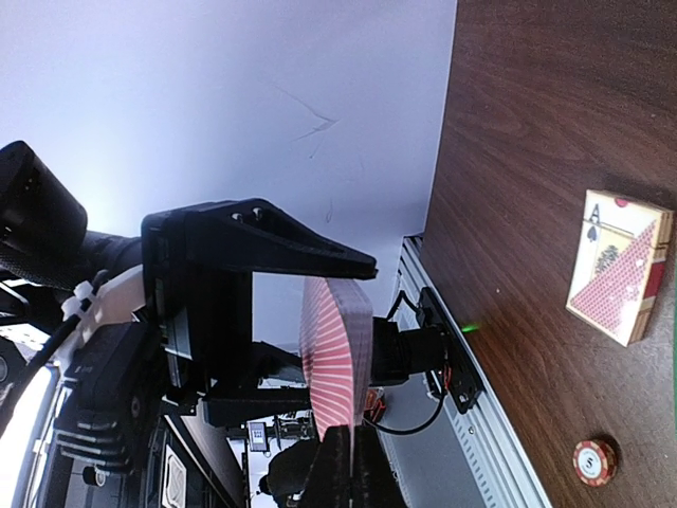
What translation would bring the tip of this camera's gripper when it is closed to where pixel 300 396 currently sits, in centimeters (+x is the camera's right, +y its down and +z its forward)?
(-2.2, 1.6, 7.3)

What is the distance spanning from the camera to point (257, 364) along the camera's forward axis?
0.192 metres

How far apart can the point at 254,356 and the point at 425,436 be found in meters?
0.489

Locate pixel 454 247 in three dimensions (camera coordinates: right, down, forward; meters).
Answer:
(0.147, -0.006, 0.462)

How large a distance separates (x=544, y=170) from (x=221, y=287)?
0.275 m

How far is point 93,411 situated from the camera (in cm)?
7.4

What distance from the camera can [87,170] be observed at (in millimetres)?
458

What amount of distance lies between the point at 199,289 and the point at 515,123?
0.313 metres

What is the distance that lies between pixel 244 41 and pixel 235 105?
9.1 centimetres

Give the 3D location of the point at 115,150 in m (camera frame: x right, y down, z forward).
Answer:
(-0.344, -0.152, 0.453)

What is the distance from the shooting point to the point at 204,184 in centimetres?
51.7

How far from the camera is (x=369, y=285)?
0.699 metres

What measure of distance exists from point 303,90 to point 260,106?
2.48 inches

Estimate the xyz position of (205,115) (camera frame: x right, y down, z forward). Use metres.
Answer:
(-0.194, -0.191, 0.457)

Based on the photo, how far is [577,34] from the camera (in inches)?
8.05

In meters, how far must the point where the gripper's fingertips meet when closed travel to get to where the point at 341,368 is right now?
0.030

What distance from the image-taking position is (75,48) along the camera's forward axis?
1.142 feet

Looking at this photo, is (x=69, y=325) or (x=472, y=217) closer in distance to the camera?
(x=69, y=325)

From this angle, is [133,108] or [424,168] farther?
[424,168]

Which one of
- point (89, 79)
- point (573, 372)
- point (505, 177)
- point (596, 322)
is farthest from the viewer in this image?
point (89, 79)

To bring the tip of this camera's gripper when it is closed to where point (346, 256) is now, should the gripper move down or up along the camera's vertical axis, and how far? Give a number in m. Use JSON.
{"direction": "up", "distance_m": 0.052}

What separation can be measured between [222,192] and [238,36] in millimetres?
236

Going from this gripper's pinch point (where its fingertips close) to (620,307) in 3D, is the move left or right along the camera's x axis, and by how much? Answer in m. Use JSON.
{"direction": "right", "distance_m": 0.179}

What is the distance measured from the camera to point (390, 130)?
1.693ft

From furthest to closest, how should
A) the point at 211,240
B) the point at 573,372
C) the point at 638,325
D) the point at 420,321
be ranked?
the point at 420,321 → the point at 573,372 → the point at 638,325 → the point at 211,240

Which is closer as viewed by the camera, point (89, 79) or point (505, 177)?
point (505, 177)

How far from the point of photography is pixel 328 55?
1.429 ft
